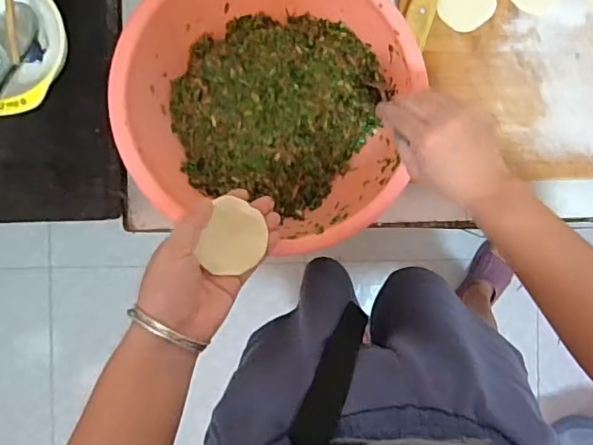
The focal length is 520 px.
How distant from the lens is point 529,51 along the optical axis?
549 mm

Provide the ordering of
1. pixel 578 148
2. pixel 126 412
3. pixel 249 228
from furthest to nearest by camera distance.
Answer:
pixel 578 148, pixel 249 228, pixel 126 412

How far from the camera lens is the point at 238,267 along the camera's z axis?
0.463 metres

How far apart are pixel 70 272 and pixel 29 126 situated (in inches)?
36.04

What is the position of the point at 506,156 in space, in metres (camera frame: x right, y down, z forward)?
(0.242, -0.076, 0.560)

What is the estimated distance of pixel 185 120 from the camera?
576mm

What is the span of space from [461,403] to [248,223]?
235mm

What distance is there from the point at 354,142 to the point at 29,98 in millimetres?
309

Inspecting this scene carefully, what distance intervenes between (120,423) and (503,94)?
0.481 meters

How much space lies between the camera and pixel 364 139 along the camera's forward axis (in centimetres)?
58.7

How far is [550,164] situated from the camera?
0.555m

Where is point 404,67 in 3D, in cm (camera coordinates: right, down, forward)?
(11.1, -15.9, 51.1)

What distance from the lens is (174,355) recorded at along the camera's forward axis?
15.94 inches

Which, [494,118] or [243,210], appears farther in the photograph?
[494,118]

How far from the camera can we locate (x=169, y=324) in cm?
40.4

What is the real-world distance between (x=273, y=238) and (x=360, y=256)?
36.51 inches

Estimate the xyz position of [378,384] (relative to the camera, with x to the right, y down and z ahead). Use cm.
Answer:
(7.1, 13.4, 43.2)

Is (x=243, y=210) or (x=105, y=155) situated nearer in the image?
(x=243, y=210)

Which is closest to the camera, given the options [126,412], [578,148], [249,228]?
[126,412]

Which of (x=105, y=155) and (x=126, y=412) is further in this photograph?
(x=105, y=155)

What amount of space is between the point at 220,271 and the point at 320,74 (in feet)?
0.748

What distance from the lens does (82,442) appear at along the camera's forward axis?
38.4 cm

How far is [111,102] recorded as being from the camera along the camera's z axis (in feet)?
1.736
